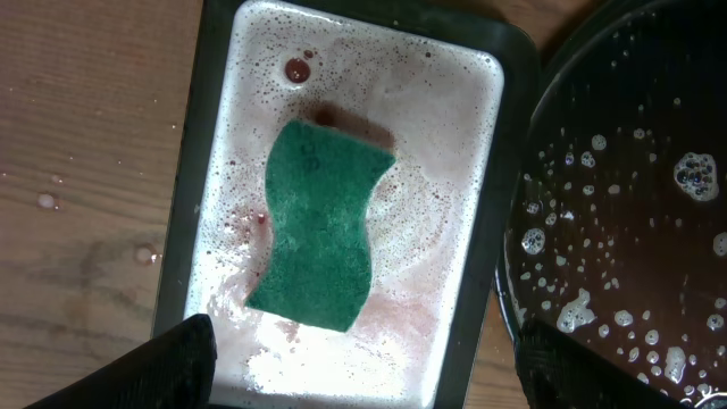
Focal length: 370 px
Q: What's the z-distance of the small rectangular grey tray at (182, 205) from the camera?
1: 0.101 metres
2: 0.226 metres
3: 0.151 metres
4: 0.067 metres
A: 2: 0.226 metres
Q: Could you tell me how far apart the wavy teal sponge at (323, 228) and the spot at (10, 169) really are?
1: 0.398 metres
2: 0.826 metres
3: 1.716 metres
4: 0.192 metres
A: 4: 0.192 metres
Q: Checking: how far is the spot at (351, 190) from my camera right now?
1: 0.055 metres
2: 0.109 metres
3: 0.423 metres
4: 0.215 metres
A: 4: 0.215 metres
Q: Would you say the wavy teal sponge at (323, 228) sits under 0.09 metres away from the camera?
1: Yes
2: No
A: 2: No
